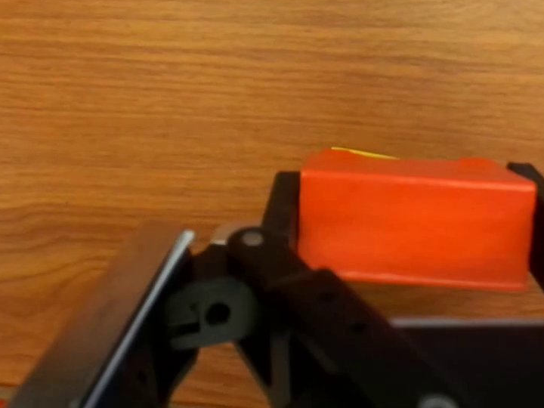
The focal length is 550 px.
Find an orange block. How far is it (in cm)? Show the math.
Position in the image: (408, 221)
Edge pixels: (411, 283), (419, 160)
Apparent size = √((419 - 411)² + (283 - 160)²) = 123 px
Real size ≈ 3.4 cm
Depth = focal length × real size / apparent size = 550 × 3.4 / 123 = 15.2 cm
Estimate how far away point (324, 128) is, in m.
0.243
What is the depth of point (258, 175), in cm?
24.7
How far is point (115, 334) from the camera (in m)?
0.088
